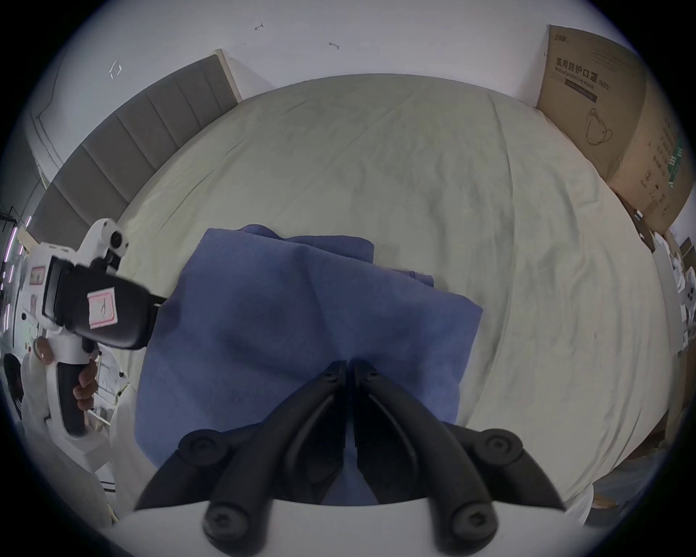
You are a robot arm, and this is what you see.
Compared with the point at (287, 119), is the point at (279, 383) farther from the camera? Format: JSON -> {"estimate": false}
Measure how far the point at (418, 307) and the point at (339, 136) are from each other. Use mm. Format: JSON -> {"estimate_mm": 285}
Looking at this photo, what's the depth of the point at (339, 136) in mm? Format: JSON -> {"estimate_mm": 266}
